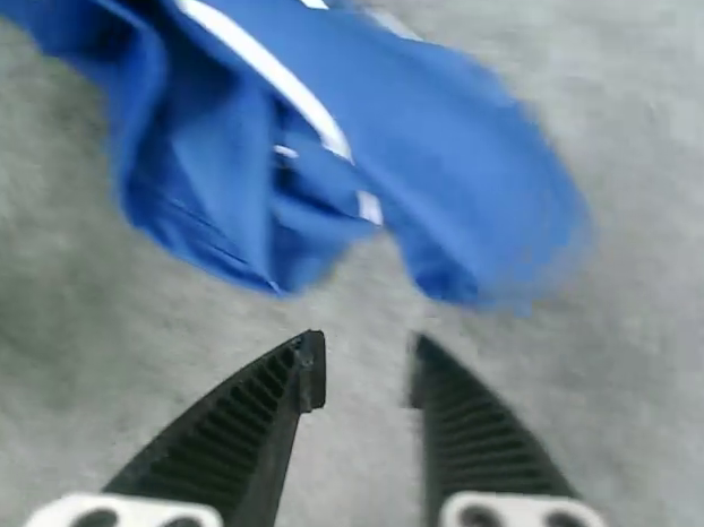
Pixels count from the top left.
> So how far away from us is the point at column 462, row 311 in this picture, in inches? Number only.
9.5
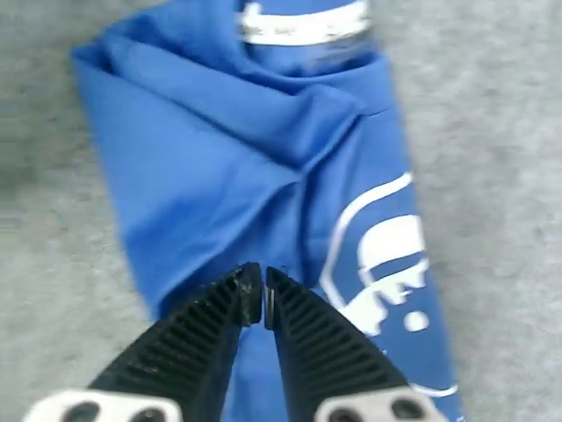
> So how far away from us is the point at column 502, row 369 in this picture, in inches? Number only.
9.5
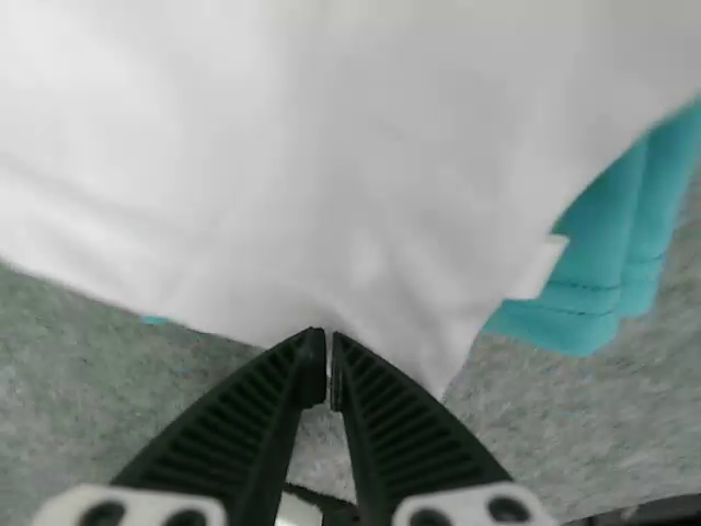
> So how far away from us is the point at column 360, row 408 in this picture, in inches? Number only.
4.1
